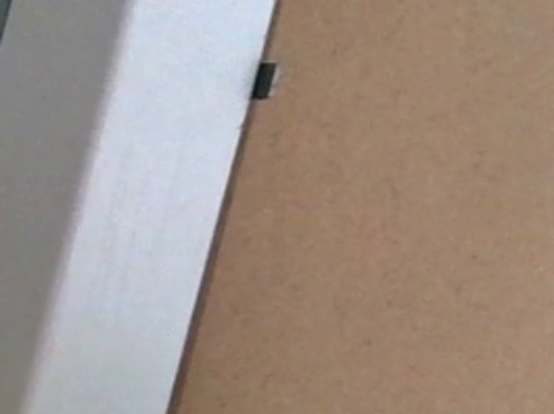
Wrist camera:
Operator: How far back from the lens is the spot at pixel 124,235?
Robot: About 0.078 m.
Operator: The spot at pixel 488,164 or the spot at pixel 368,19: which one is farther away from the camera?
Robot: The spot at pixel 488,164 is farther.
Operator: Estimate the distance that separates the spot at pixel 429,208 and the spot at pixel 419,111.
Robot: I get 0.017 m.
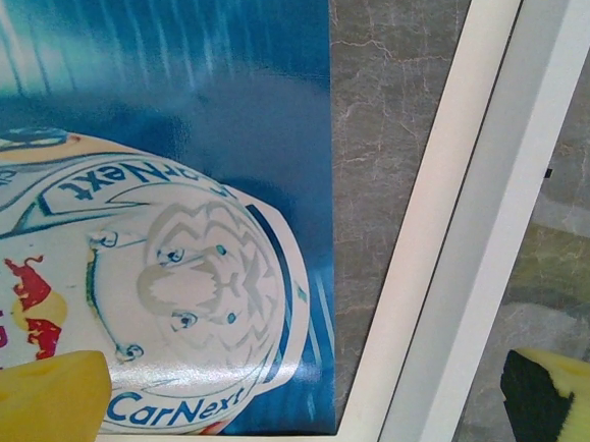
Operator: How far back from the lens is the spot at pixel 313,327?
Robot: About 0.174 m.
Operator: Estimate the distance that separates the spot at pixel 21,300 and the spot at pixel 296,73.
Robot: I get 0.124 m.
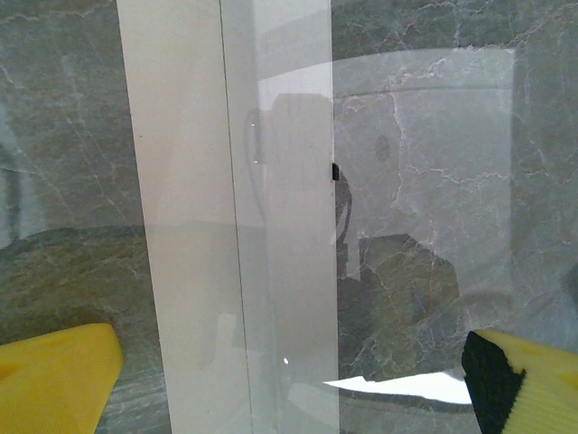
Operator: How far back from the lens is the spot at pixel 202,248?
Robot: About 0.102 m.
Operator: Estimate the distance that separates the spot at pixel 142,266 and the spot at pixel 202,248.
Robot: I get 0.017 m.
